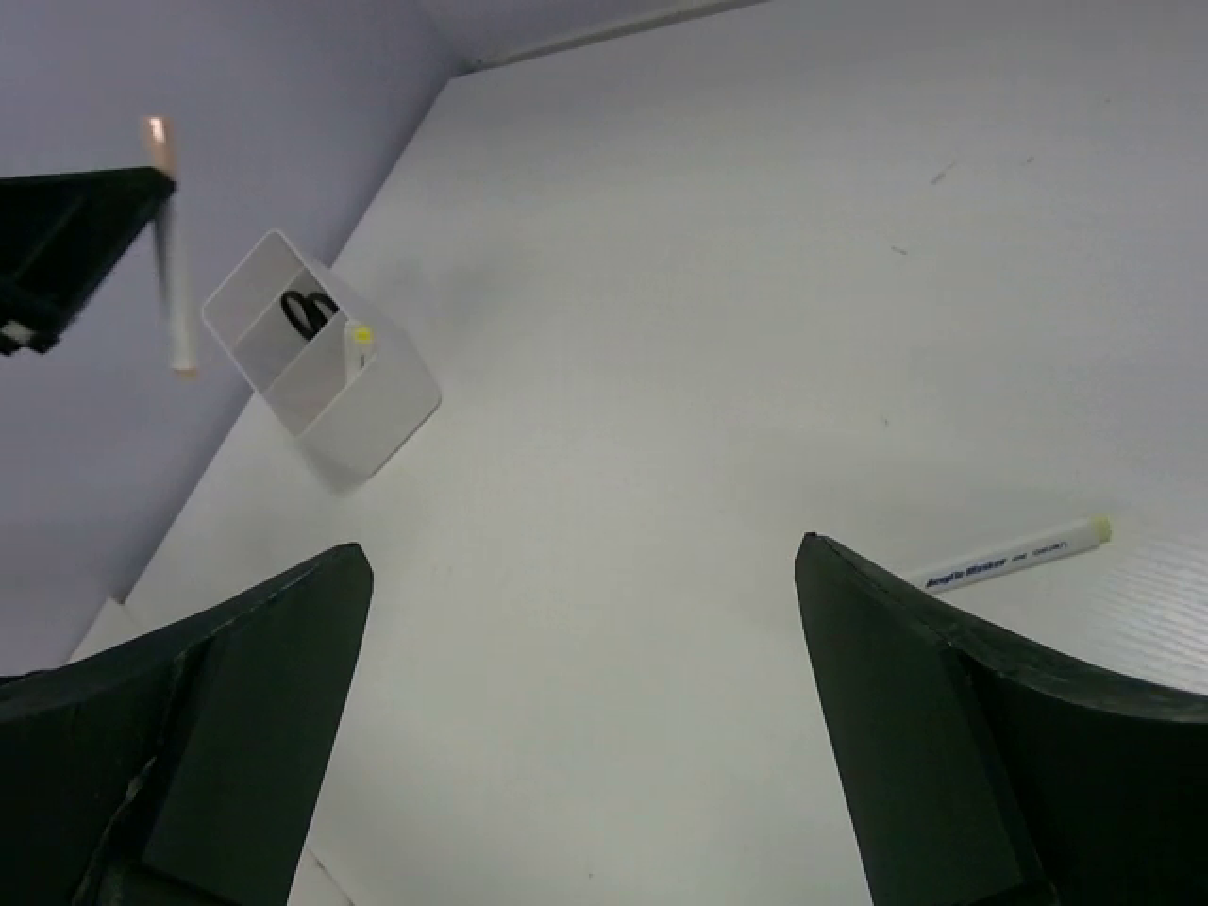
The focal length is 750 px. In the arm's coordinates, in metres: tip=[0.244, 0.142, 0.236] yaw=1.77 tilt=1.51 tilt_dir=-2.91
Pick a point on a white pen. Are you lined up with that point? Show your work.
White pen: pixel (1080, 536)
Where the gripper would land, going straight down: (889, 769)
Error right in the image ≈ 0.093 m
Error up in the image ≈ 0.073 m
Image right, in the arm's axes = (cos(yaw), sin(yaw)) = (cos(1.77), sin(1.77)) = (-0.198, 0.980)
Image up, in the arm's axes = (-sin(yaw), cos(yaw)) = (-0.980, -0.198)
Move = error right · image right + error up · image up = 0.093 · (-0.198, 0.980) + 0.073 · (-0.980, -0.198) = (-0.090, 0.077) m
New position = tip + move = (0.244, 0.142) + (-0.090, 0.077) = (0.154, 0.219) m
Length of the move = √((-0.090)² + 0.077²) = 0.118 m
Lined up (within 0.02 m)? 0.118 ≥ 0.02, so no
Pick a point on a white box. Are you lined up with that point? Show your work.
White box: pixel (350, 419)
Where the gripper would land, going straight down: (889, 769)
Error right in the image ≈ -0.309 m
Error up in the image ≈ 0.269 m
Image right, in the arm's axes = (cos(yaw), sin(yaw)) = (cos(1.77), sin(1.77)) = (-0.198, 0.980)
Image up, in the arm's axes = (-sin(yaw), cos(yaw)) = (-0.980, -0.198)
Move = error right · image right + error up · image up = -0.309 · (-0.198, 0.980) + 0.269 · (-0.980, -0.198) = (-0.202, -0.356) m
New position = tip + move = (0.244, 0.142) + (-0.202, -0.356) = (0.042, -0.214) m
Length of the move = √((-0.202)² + (-0.356)²) = 0.409 m
Lined up (within 0.02 m)? 0.409 ≥ 0.02, so no
